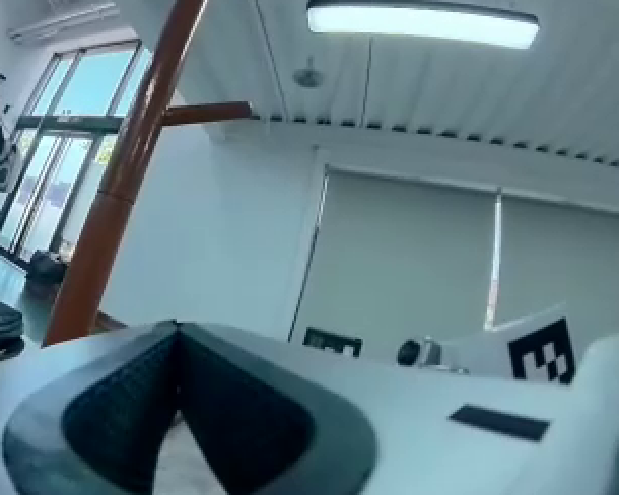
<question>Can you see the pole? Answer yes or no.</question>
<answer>yes</answer>
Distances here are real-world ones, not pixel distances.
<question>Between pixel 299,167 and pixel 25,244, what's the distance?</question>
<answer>13.9 ft</answer>
